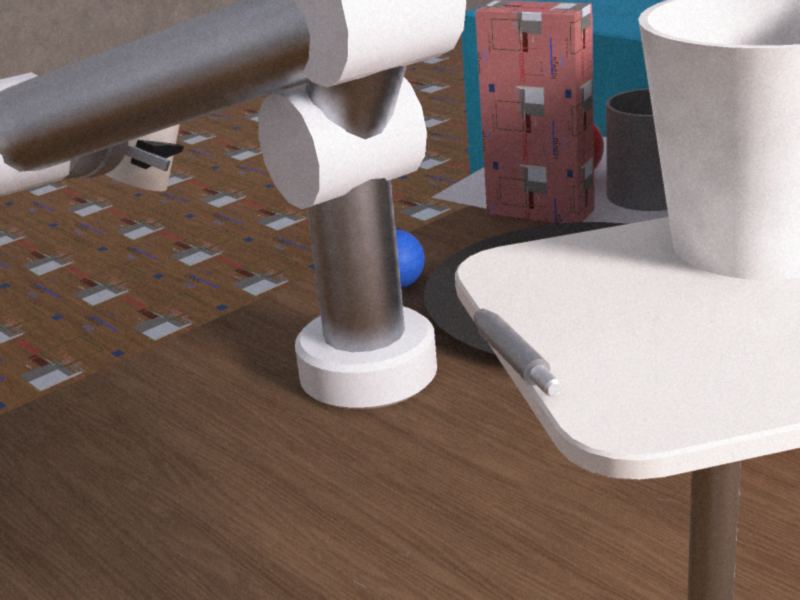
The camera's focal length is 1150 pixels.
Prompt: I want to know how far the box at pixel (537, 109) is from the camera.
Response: That's 989 mm.

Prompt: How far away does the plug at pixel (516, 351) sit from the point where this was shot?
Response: Close to 339 mm.

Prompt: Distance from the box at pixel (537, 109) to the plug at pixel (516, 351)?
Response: About 679 mm.

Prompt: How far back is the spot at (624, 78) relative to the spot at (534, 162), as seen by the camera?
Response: The spot at (624, 78) sits 1281 mm further back.

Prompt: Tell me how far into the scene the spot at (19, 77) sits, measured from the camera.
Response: Maybe 770 mm.

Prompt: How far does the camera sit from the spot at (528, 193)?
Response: 1029 mm.

